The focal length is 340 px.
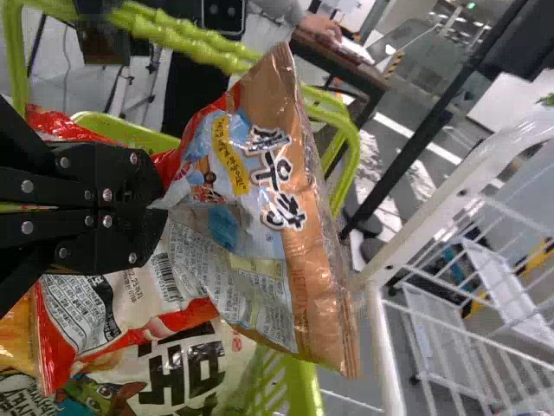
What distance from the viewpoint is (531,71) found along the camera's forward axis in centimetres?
135.0

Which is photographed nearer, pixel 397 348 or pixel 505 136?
pixel 505 136

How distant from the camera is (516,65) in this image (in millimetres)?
1382

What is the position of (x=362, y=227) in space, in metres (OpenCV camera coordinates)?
(0.514, 0.136, 2.156)

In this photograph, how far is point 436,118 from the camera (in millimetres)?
1643

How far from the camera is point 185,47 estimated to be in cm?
20.3

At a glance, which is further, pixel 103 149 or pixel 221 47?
pixel 221 47

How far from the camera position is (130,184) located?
149 mm

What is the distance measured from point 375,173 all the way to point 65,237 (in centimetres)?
313.5

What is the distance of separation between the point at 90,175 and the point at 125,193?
0.074ft

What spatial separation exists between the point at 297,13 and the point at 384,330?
3.726 ft

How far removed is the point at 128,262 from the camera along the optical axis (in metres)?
0.144

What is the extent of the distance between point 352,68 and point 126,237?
103.6cm

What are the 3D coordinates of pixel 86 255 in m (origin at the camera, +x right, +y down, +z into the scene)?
(-0.071, 0.018, 0.124)

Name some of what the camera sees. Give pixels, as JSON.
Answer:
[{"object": "snack bag", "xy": [290, 225]}]

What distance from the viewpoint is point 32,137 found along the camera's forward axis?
0.339 feet

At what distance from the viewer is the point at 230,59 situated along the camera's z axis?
0.681 ft
